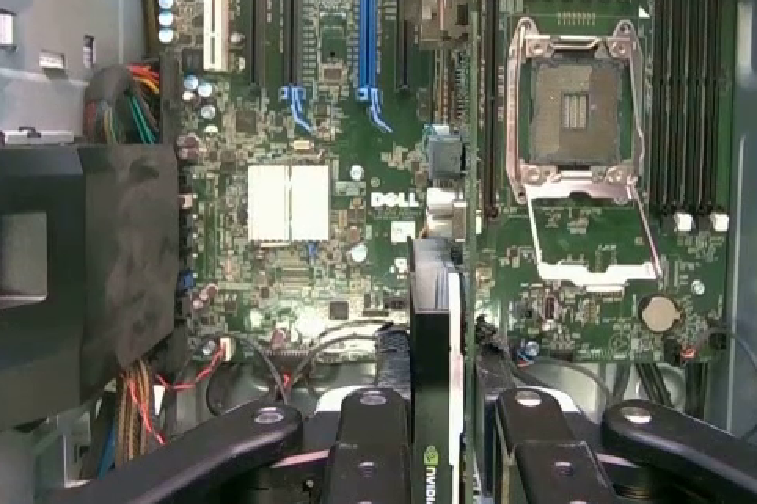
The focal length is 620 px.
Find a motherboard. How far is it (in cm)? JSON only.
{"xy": [341, 134], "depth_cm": 34.3}
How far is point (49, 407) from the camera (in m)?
0.222
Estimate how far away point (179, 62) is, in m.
0.336
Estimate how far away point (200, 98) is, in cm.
33.8
